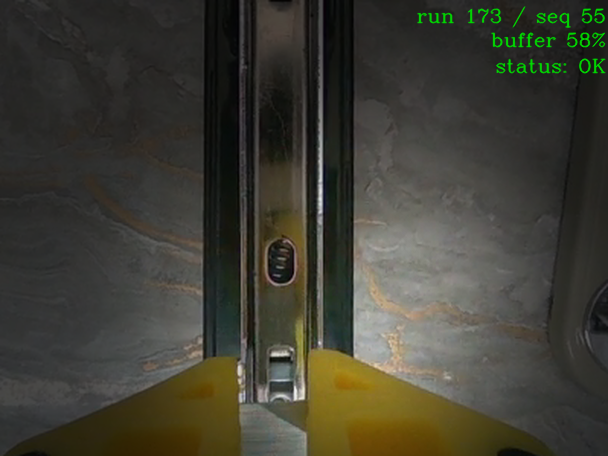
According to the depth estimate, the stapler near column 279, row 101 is 11.3cm from the camera.
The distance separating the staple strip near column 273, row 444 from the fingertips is 2.4cm.
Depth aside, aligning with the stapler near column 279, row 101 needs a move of 0.1cm to the right and 3.4cm up.
